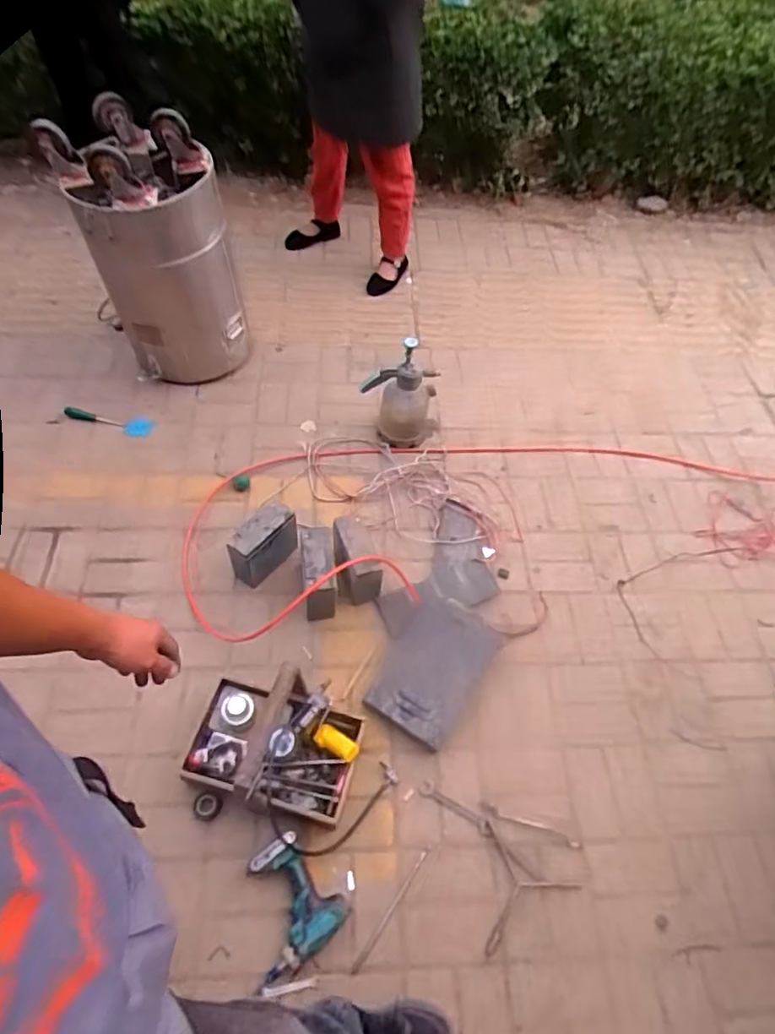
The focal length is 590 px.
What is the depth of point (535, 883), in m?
1.228
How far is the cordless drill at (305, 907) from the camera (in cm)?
115.3
